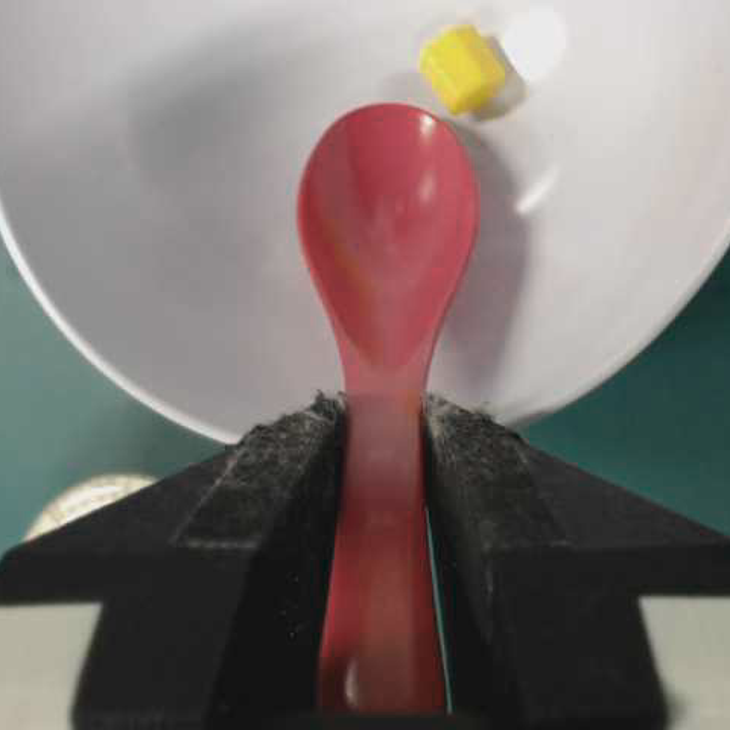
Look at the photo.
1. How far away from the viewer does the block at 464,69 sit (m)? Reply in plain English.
Relative to the camera, the block at 464,69 sits at a depth of 0.204m.
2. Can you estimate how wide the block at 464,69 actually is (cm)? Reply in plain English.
The real-world width of the block at 464,69 is close to 1.4cm.
